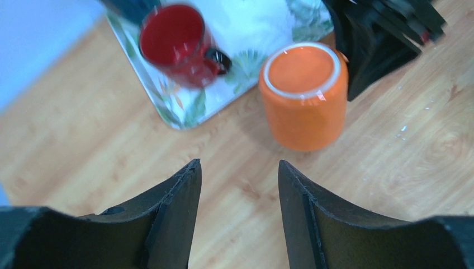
Once the picture is rotated 180 degrees, which would have the larger top-origin y pixel value, the dark blue mug at (137, 11) or the orange mug at (303, 79)?
The dark blue mug.
In the image, which direction should the handle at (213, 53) be nudged to increase its distance from the orange mug at (303, 79), left or right?
Left.
Which would be the incorrect pick if the instruction was 'take the one on the right in this view', the handle or the orange mug at (303, 79)?
The handle.
Adding atmospheric haze in post, where far objects fade toward gray, which of the orange mug at (303, 79) or the red mug at (178, 47) would keep more of its original color?
The orange mug.
